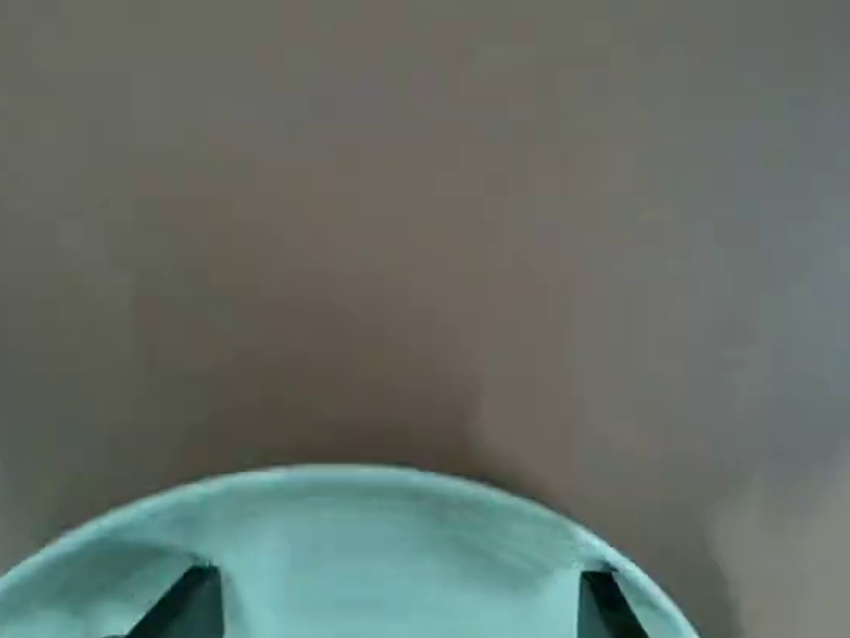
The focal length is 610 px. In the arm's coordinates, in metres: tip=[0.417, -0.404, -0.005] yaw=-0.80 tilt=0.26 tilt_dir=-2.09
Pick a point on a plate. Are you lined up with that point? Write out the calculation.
Plate: at (388, 552)
Where the gripper would land: (404, 577)
Gap right in the image ≈ -0.004 m
Gap up in the image ≈ 0.013 m
Image right, in the arm's axes = (cos(yaw), sin(yaw)) = (cos(-0.80), sin(-0.80)) = (0.697, -0.717)
Image up, in the arm's axes = (-sin(yaw), cos(yaw)) = (0.717, 0.697)
Move = gap right * image right + gap up * image up = -0.004 * (0.697, -0.717) + 0.013 * (0.717, 0.697) = (0.007, 0.012) m
Goal = tip + move = (0.417, -0.404) + (0.007, 0.012) = (0.424, -0.392) m
Length of the move = sqrt(0.007^2 + 0.012^2) = 0.014 m
Lined up (within 0.02 m)? 0.014 < 0.02, so yes
